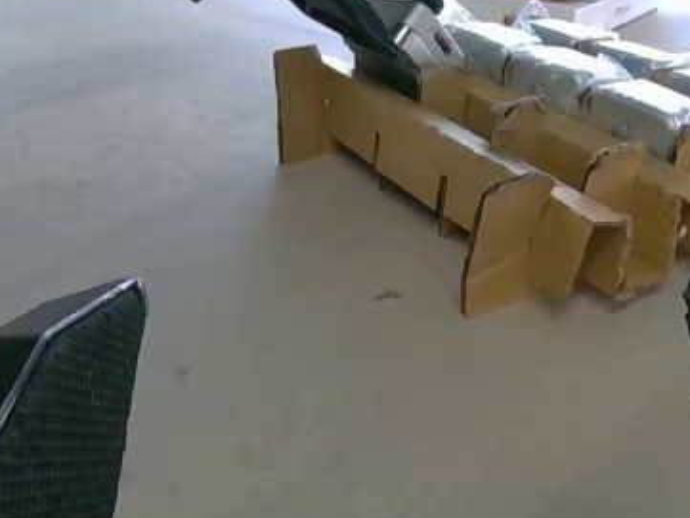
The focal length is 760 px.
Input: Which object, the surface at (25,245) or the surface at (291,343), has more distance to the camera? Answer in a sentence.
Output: The surface at (25,245) is deeper.
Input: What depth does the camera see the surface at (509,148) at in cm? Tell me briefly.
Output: Maybe 27.0cm.
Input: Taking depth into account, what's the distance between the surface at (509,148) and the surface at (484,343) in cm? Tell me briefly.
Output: About 7.9cm.
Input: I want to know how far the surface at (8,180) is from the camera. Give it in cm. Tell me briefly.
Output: 31.1cm or so.
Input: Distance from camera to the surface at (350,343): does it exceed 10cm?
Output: Yes
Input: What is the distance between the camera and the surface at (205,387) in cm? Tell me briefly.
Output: Close to 20.8cm.
